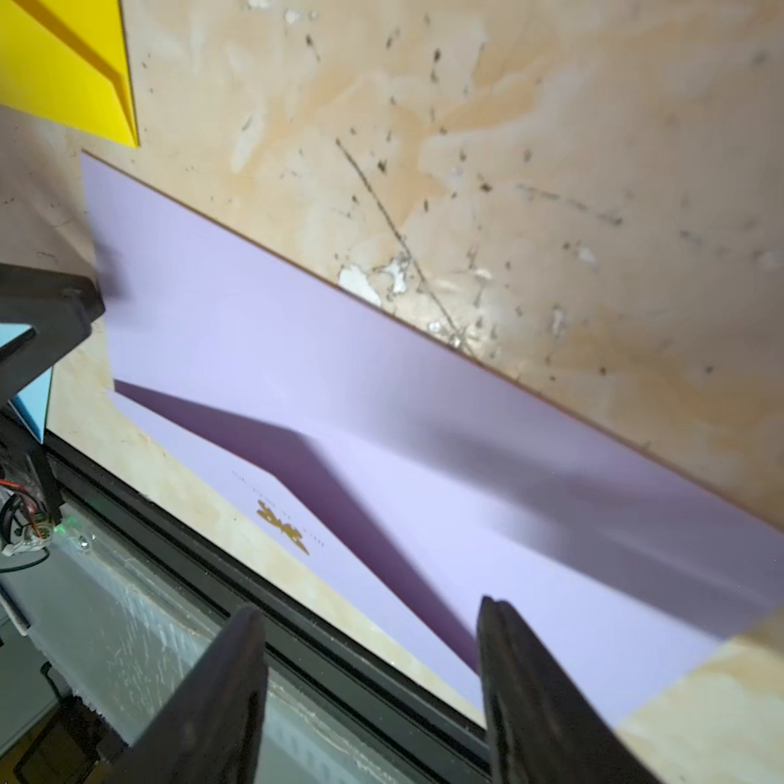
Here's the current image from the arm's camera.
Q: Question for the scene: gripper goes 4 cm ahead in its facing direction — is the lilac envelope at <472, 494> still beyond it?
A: no
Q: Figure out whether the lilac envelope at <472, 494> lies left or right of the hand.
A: right
